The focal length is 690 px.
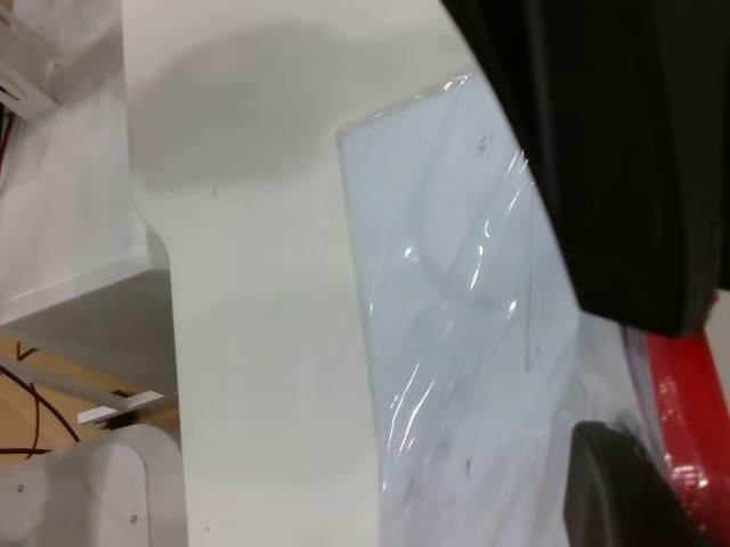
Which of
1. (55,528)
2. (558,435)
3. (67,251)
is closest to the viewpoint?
(558,435)

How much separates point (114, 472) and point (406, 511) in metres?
0.484

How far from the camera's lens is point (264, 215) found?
399 millimetres

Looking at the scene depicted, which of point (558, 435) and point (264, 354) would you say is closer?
point (558, 435)

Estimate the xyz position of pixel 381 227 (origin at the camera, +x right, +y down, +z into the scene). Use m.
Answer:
(0.012, -0.028, 0.366)

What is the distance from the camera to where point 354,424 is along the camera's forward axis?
1.090 feet

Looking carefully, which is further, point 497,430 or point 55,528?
point 55,528

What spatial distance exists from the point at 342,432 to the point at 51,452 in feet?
1.770

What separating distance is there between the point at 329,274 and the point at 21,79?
0.917m

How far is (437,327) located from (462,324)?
0.041 feet

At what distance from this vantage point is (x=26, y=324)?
100.3cm

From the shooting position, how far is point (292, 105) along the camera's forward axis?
1.380 ft

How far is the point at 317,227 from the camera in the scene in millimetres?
382

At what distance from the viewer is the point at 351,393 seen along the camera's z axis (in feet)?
1.110

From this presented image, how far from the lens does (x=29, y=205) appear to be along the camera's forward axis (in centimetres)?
103.6

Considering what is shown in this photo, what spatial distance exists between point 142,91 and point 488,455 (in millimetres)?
336

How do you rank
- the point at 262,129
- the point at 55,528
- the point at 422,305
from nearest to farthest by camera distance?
1. the point at 422,305
2. the point at 262,129
3. the point at 55,528

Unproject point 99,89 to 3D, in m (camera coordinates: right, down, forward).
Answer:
(-0.396, -0.291, 1.070)

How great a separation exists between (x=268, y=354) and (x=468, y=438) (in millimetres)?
115

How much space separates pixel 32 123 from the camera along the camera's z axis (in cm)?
110.6

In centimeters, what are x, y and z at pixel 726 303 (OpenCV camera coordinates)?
(14.9, 1.0, 28.4)

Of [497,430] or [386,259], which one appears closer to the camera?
[497,430]

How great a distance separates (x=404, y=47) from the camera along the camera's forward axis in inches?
15.90
